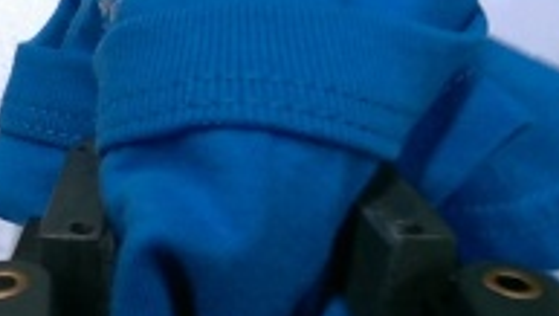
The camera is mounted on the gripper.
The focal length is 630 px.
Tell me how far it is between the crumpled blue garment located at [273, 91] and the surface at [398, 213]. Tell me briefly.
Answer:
roughly 23 mm
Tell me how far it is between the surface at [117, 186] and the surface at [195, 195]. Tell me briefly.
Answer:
roughly 11 mm
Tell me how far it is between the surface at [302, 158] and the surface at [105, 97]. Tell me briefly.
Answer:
roughly 29 mm
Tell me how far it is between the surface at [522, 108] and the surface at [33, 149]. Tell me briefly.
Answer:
roughly 88 mm
